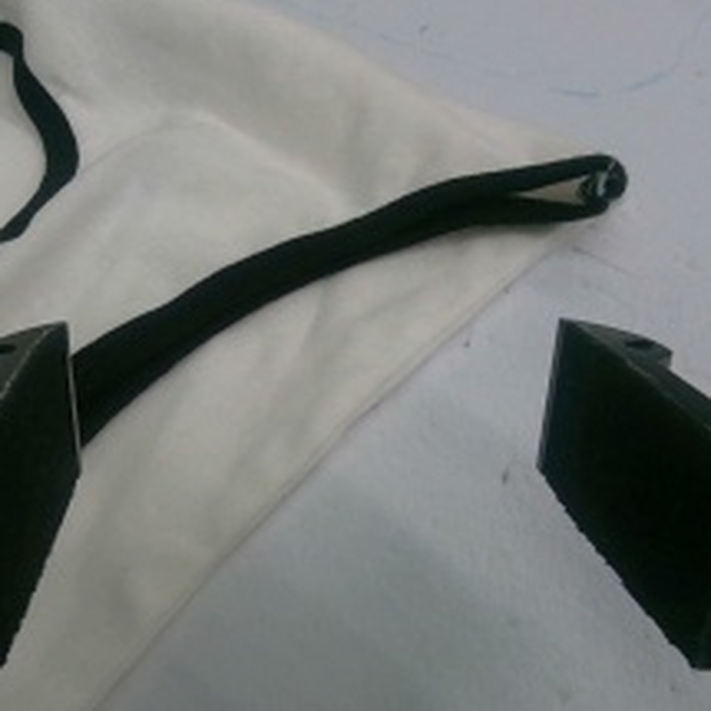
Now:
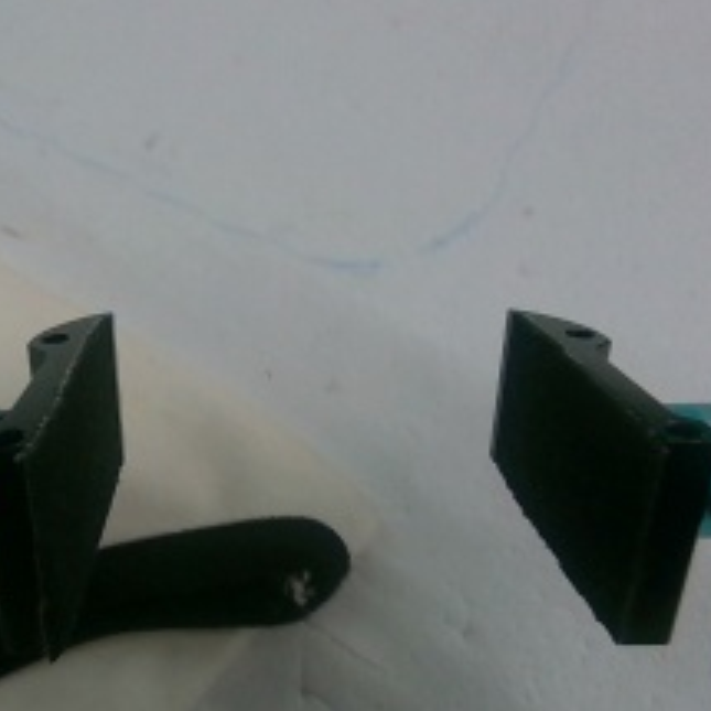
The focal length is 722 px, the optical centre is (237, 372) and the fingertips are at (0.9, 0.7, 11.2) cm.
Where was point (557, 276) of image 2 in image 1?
out of view
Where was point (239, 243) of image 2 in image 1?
[496, 79]
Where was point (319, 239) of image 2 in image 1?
[551, 80]
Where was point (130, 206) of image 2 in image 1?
[416, 58]
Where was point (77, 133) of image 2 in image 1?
[371, 20]
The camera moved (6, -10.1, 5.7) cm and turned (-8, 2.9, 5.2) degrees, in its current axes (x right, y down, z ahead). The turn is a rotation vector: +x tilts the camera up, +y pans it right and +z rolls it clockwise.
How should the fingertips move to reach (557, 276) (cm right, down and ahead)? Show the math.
In image 1: out of view, so can't triangulate
Estimated depth: about 15.1 cm
Right of the camera = (x - centre x) * depth / focal length = (557 - 237) * 15.1 / 722 = 6.7 cm
Down from the camera = (y - centre y) * depth / focal length = (276 - 372) * 15.1 / 722 = -2.0 cm
Offset = (right, down, depth) - fingertips = (6.7, -2.0, 15.1) - (0.9, 0.7, 11.2) = (5.8, -2.7, 3.9) cm
Between the fingers? no
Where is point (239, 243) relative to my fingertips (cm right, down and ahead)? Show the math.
In image 1: (496, 79)
Lens distortion: small
Without the rotation = (496, 79) rotated by (8, -2.9, -5.2) degrees = (439, -63)
Shift in y = -63 - 243 = -306 px
Pixels from centre = -63 - 372 = -435 px
Depth = (focal length * move down - pixels from centre * move ahead) / shift = (722 * (-10.1) - (-435) * 5.7) / (-306) = (-7292.2 - (-2479.5)) / (-306) = -4812.7 / (-306) = 15.7 cm
Right of the camera = (x - centre x) * depth / focal length = (239 - 237) * 15.7 / 722 = 0.0 cm
Down from the camera = (y - centre y) * depth / focal length = (243 - 372) * 15.7 / 722 = -2.8 cm
Offset = (right, down, depth) - fingertips = (0.0, -2.8, 15.7) - (0.9, 0.7, 11.2) = (-0.9, -3.5, 4.5) cm
Between the fingers? no
